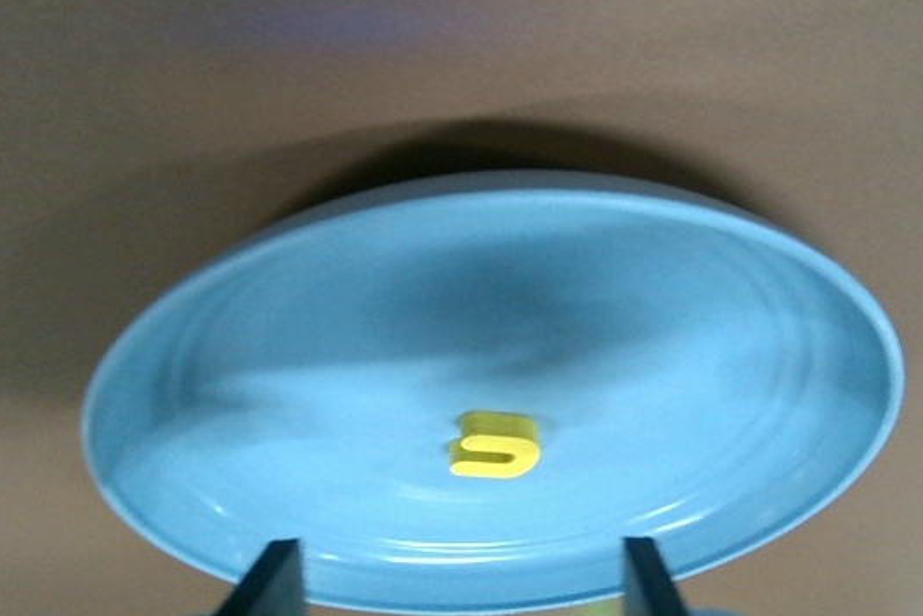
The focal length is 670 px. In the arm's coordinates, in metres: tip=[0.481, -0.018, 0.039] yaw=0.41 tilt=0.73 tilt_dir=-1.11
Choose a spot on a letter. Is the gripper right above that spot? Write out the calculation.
Letter: pixel (497, 446)
Going straight down, the gripper lands at: (462, 442)
Offset right in the picture ≈ 0.010 m
Offset up in the picture ≈ -0.002 m
Picture right, in the arm's axes = (cos(yaw), sin(yaw)) = (cos(0.41), sin(0.41)) = (0.917, 0.399)
Picture up, in the arm's axes = (-sin(yaw), cos(yaw)) = (-0.399, 0.917)
Move = offset right * picture right + offset up * picture up = 0.010 * (0.917, 0.399) + (-0.002) * (-0.399, 0.917) = (0.010, 0.002) m
New position = tip + move = (0.481, -0.018) + (0.010, 0.002) = (0.491, -0.016) m
Distance to move = sqrt(0.010^2 + 0.002^2) = 0.010 m
Lined up (within 0.02 m)? 0.010 < 0.02, so yes
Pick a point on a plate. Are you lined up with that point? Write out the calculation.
Plate: pixel (644, 328)
Going straight down, the gripper lands at: (462, 442)
Offset right in the picture ≈ 0.046 m
Offset up in the picture ≈ 0.037 m
Picture right, in the arm's axes = (cos(yaw), sin(yaw)) = (cos(0.41), sin(0.41)) = (0.917, 0.399)
Picture up, in the arm's axes = (-sin(yaw), cos(yaw)) = (-0.399, 0.917)
Move = offset right * picture right + offset up * picture up = 0.046 * (0.917, 0.399) + 0.037 * (-0.399, 0.917) = (0.027, 0.052) m
New position = tip + move = (0.481, -0.018) + (0.027, 0.052) = (0.508, 0.034) m
Distance to move = sqrt(0.027^2 + 0.052^2) = 0.059 m
Lined up (within 0.02 m)? 0.059 >= 0.02, so no
